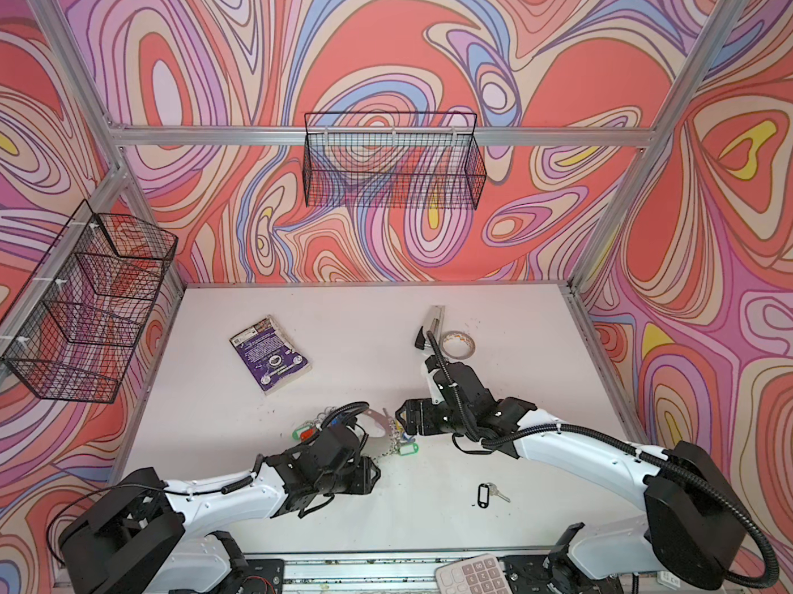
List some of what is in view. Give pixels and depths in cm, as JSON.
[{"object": "key with black tag", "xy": [485, 490], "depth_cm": 85.6}]
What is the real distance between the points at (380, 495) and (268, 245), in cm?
72.8
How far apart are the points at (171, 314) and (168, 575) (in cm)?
83.7
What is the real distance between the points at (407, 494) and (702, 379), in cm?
62.6
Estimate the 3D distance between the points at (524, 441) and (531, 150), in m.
0.728
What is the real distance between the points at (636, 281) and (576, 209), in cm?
24.3
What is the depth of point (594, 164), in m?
1.012
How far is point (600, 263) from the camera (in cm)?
118.6
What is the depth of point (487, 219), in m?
1.132
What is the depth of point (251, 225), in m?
1.127
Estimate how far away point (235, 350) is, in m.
1.068
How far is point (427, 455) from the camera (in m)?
0.897
